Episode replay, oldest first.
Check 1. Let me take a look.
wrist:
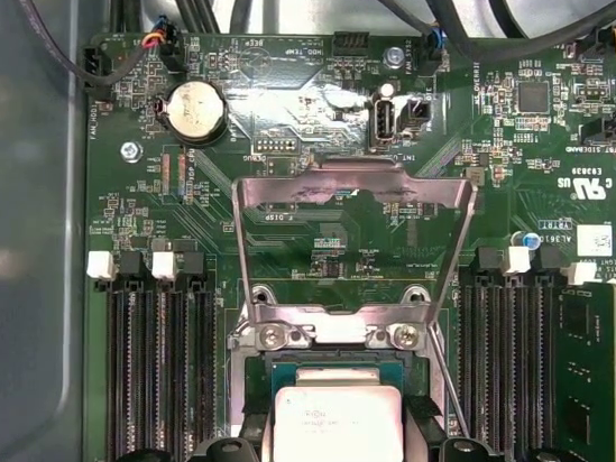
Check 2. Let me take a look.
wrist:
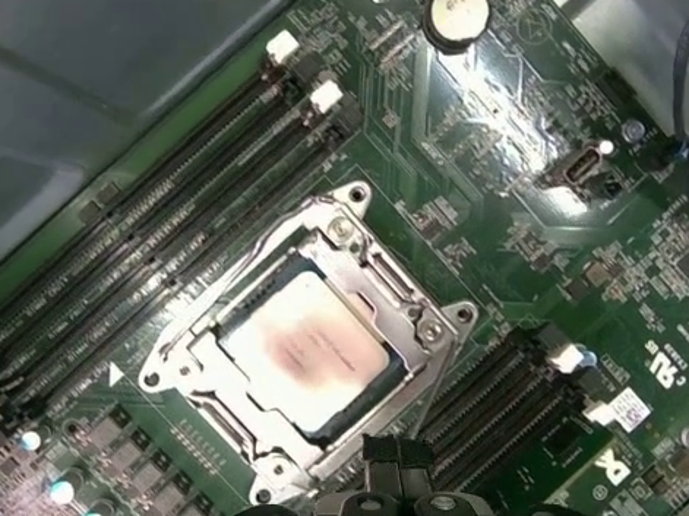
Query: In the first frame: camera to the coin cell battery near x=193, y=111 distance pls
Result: Approximately 15.7 cm.
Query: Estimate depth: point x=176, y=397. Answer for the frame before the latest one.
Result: Maybe 15.6 cm.
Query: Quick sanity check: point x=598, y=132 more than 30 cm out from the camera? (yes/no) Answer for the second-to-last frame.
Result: No
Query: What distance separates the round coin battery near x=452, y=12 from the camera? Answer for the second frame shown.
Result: Looks like 19.1 cm.
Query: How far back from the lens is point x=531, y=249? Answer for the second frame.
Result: It's 20.3 cm away.
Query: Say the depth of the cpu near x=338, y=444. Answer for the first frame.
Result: Somewhere near 14.1 cm.
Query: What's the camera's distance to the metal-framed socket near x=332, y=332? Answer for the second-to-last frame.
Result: Depth: 15.4 cm.
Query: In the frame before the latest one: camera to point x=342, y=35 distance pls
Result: About 16.0 cm.
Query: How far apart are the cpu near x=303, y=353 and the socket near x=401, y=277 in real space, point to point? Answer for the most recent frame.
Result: They're about 4.2 cm apart.
